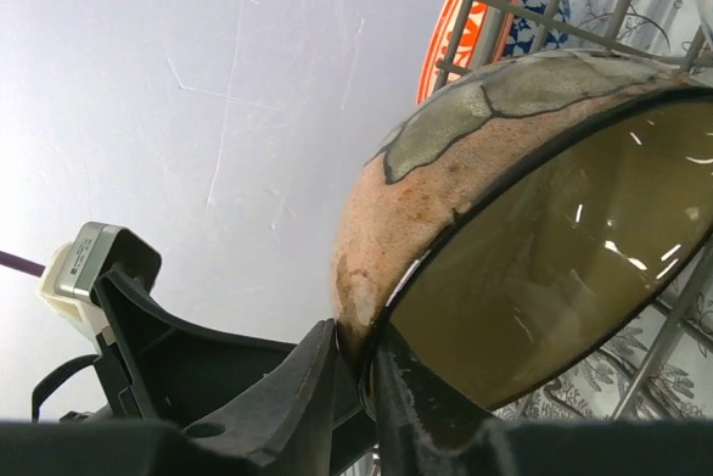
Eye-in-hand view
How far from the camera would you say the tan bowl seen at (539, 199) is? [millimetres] 184
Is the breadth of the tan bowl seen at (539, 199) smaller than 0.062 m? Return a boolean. False
